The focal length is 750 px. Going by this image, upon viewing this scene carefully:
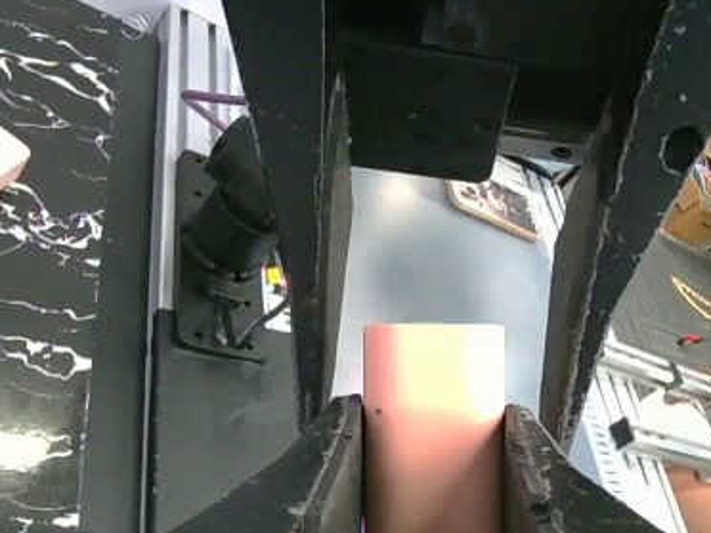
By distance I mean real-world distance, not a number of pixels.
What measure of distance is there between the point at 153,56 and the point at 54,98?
143 mm

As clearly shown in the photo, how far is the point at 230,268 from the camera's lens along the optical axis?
0.590m

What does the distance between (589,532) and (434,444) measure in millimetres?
56

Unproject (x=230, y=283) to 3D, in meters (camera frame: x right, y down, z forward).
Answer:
(-0.096, 0.014, 0.596)

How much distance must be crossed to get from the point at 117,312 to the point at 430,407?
44.9cm

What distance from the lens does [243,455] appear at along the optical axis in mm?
517

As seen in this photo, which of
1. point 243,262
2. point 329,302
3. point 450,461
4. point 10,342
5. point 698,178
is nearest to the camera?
point 450,461

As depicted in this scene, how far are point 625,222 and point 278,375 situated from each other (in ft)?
1.488

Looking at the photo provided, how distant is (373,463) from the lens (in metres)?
0.135

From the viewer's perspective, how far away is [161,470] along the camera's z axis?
0.480 m

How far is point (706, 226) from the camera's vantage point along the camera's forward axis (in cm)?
356.9

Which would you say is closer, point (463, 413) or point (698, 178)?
point (463, 413)

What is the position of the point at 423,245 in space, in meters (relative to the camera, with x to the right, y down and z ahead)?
(0.073, -0.022, 0.797)

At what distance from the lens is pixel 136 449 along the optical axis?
487 mm

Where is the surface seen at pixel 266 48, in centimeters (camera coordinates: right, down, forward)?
(-1.6, -4.0, 14.4)

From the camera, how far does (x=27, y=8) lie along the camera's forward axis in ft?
2.211

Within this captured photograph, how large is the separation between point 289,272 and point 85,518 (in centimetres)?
34.6

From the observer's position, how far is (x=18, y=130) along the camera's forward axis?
588 millimetres

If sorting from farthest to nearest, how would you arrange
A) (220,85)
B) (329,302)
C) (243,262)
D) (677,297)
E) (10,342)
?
(677,297) → (220,85) → (243,262) → (10,342) → (329,302)

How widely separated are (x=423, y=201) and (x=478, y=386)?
2.373 ft

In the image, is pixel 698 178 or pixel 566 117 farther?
pixel 698 178

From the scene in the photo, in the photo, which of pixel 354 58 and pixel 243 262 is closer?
pixel 354 58

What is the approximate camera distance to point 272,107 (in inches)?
5.87
